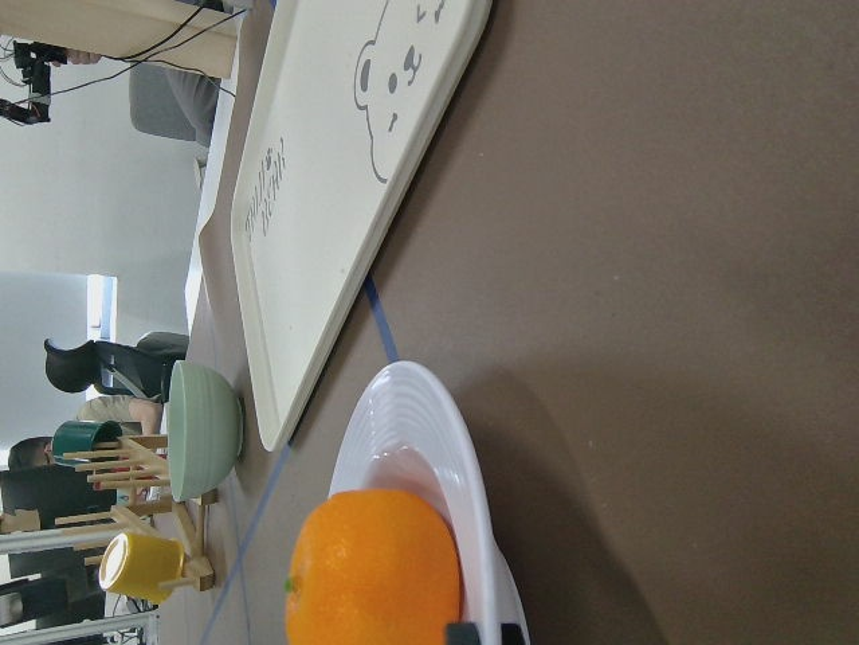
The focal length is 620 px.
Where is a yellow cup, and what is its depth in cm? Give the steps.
Location: (138, 563)
Edge pixels: (103, 556), (180, 575)
Size in the image = √((180 − 103)² + (575 − 556)²) = 79 px
Real size ≈ 9.3 cm
Distance from the camera = focal length × real size / size in the image = 620 × 9.3 / 79 = 73.0 cm
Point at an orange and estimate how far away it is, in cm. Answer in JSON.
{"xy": [373, 570], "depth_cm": 17.8}
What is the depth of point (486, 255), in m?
0.232
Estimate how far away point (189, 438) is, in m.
0.544
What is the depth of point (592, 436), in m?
0.181
